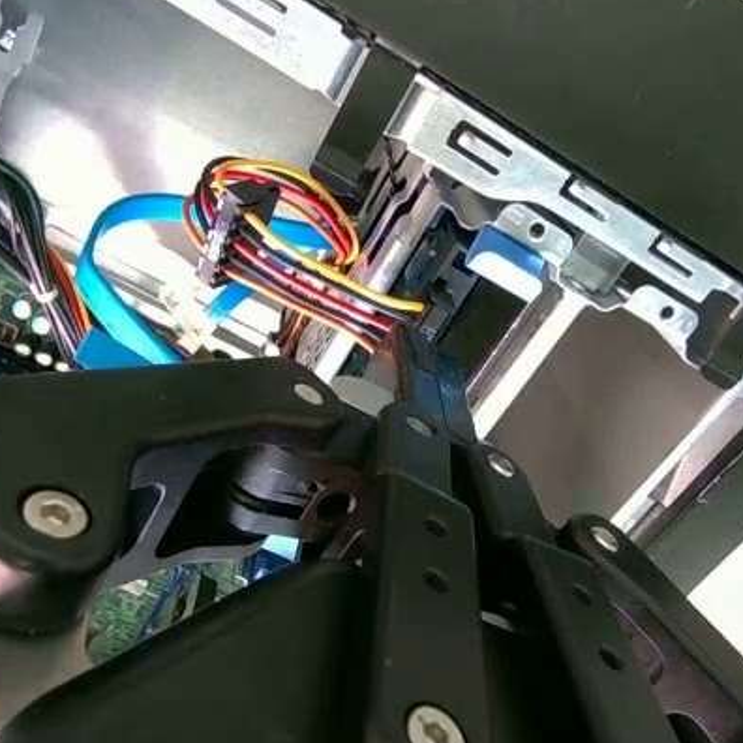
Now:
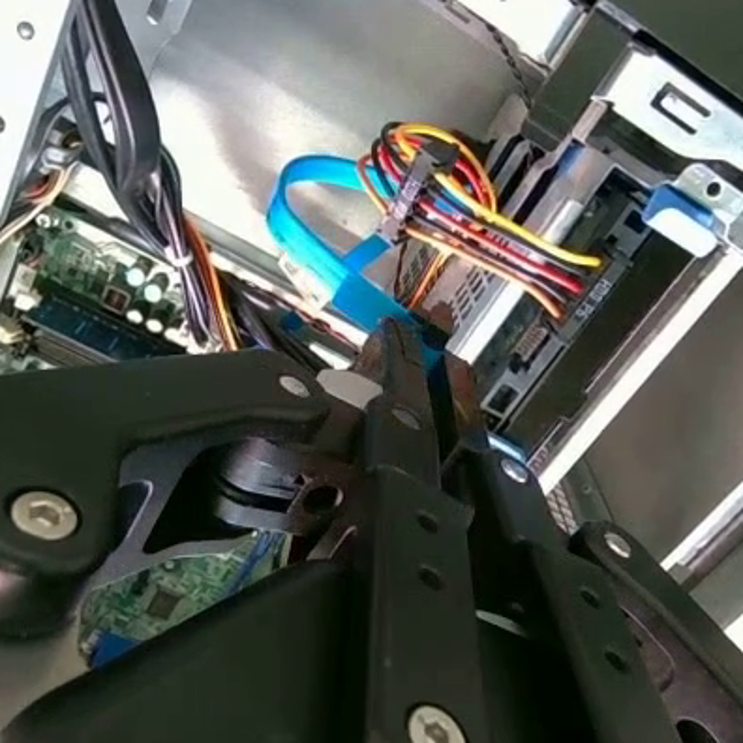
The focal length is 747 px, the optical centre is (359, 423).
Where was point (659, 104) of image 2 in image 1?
[456, 143]
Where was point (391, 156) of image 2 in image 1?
[209, 195]
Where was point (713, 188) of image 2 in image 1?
[537, 229]
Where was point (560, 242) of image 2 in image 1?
[388, 286]
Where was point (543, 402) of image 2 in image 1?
hidden
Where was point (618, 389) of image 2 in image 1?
hidden
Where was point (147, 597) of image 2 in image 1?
hidden
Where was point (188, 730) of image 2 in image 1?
on the gripper
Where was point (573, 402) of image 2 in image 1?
hidden
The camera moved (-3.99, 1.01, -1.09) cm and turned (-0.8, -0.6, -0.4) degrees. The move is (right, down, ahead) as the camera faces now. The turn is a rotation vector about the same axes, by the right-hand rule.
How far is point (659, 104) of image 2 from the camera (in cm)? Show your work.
In image 1: (456, 143)
Lens distortion: small
With the camera's turn undone = (456, 143) rotated by (0.8, 0.6, 0.4) degrees = (467, 131)
Disparity in x = 467 - 659 = -192 px
Pixels from centre = 467 - 359 = 108 px
Depth = (focal length × move right - pixels from centre × move ahead) / disparity = (747 × (-3.99) - 108 × (-1.09)) / (-192) = (-2980.53 - (-117.72)) / (-192) = -2862.81 / (-192) = 14.9 cm
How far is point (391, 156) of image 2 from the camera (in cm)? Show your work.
In image 1: (209, 195)
Lens distortion: small
With the camera's turn undone = (209, 195) rotated by (0.8, 0.6, 0.4) degrees = (218, 183)
Disparity in x = 218 - 391 = -173 px
Pixels from centre = 218 - 359 = -141 px
Depth = (focal length × move right - pixels from centre × move ahead) / disparity = (747 × (-3.99) - (-141) × (-1.09)) / (-173) = (-2980.53 - 153.69) / (-173) = -3134.22 / (-173) = 18.1 cm
